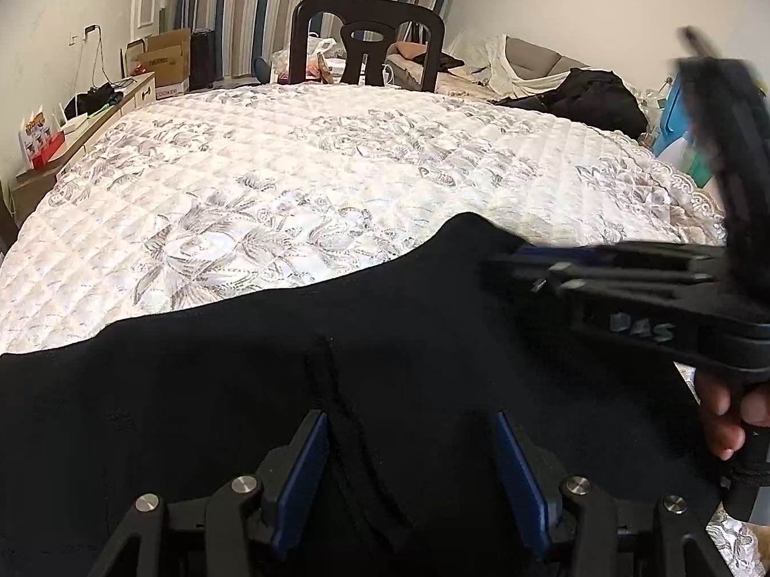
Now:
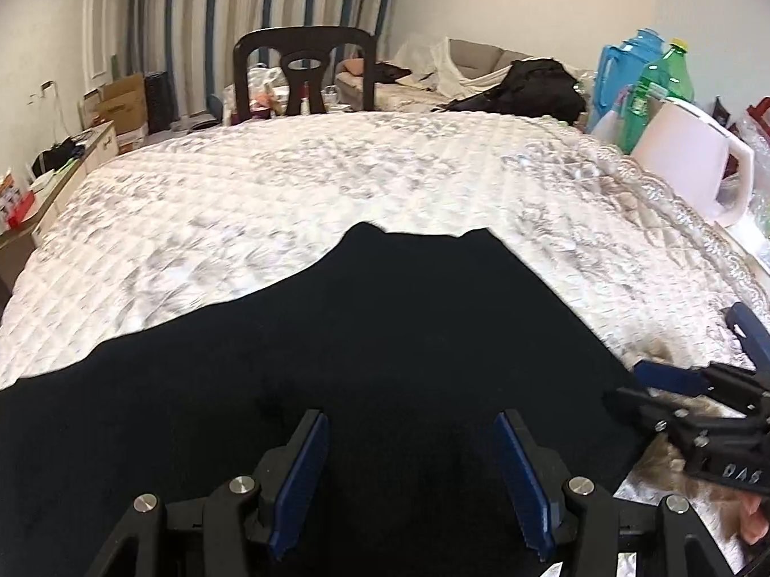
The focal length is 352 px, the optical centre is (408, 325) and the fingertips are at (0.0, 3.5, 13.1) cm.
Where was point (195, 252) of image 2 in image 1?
[243, 217]
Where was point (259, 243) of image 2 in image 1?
[326, 218]
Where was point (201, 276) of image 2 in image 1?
[251, 249]
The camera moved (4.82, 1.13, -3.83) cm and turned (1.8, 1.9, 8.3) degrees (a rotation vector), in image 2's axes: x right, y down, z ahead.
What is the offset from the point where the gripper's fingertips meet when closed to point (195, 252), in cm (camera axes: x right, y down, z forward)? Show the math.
Match in image 1: (243, 217)
Lens distortion: too large to triangulate
Estimated depth ≈ 24.1 cm
Right of the camera ≈ -17.2 cm
Down from the camera ≈ -5.9 cm
From the fingertips = (right, down, depth) - fingertips = (-17.2, -5.9, 24.1) - (0.0, 3.5, 13.1) = (-17.2, -9.4, 11.0) cm
Between the fingers? no
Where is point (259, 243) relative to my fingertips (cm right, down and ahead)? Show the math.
Match in image 1: (326, 218)
Lens distortion: too large to triangulate
Estimated depth ≈ 25.7 cm
Right of the camera ≈ -11.9 cm
Down from the camera ≈ -6.6 cm
From the fingertips = (right, down, depth) - fingertips = (-11.9, -6.6, 25.7) - (0.0, 3.5, 13.1) = (-11.9, -10.1, 12.6) cm
Between the fingers? no
